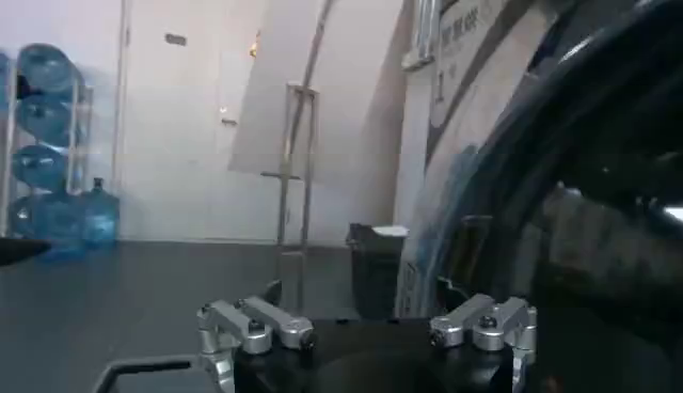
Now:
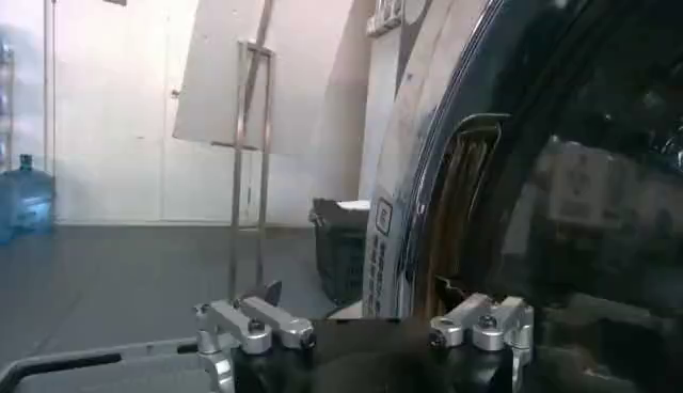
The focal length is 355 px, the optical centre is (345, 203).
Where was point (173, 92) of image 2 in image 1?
[222, 120]
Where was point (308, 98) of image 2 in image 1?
[348, 132]
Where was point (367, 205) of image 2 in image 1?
[402, 232]
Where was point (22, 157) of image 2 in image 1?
[95, 180]
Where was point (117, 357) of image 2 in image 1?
[187, 364]
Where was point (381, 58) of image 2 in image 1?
[415, 91]
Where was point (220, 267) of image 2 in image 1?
[262, 285]
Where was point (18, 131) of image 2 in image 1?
[92, 157]
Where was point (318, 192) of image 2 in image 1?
[355, 216]
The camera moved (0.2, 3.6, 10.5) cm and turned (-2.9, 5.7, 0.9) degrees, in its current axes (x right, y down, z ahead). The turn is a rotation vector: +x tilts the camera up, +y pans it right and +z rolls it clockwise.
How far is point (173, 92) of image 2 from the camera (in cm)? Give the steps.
Same point in image 1: (222, 120)
Lens distortion: small
Without the rotation = (222, 120) rotated by (2.9, -5.7, -0.9) degrees = (177, 99)
Shift in y = 99 - 92 = 7 px, too small to triangulate
Depth ~ 285.1 cm
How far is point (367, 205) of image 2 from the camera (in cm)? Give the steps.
Same point in image 1: (402, 232)
Lens distortion: small
Without the rotation = (402, 232) rotated by (2.9, -5.7, -0.9) degrees = (366, 213)
Shift in y = 213 - 205 = 8 px, too small to triangulate
Depth ~ 170.1 cm
